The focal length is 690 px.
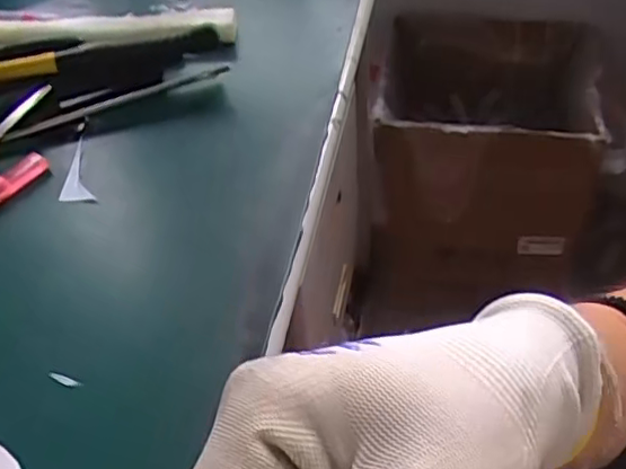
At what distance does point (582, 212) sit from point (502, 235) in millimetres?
146

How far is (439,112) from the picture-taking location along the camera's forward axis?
4.634 ft

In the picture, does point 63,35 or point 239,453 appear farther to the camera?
point 63,35

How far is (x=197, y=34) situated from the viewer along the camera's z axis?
2.046 ft

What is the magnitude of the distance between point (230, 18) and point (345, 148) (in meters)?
0.396

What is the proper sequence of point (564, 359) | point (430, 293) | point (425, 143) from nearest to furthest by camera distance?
1. point (564, 359)
2. point (425, 143)
3. point (430, 293)

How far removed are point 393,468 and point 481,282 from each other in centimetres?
122.0

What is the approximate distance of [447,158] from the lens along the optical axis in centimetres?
109.5

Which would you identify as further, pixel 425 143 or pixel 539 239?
pixel 539 239

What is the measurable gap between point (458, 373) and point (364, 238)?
1.041 meters

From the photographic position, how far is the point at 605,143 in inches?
42.49

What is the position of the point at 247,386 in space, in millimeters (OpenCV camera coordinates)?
(-16, 36, 164)

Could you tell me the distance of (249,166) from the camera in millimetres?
576

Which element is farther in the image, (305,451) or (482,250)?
(482,250)

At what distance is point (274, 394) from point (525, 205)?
1.125 m

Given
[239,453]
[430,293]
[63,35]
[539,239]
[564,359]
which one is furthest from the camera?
[430,293]

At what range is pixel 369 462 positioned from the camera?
0.154 m

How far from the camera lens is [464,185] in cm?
114.4

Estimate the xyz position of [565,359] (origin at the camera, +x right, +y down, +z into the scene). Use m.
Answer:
(0.072, 0.035, 0.193)

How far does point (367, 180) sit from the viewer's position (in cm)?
110.4

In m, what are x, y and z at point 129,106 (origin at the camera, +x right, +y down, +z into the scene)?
(-0.160, -0.112, 0.602)

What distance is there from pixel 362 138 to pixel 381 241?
0.240m

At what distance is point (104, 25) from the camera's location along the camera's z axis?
2.223ft
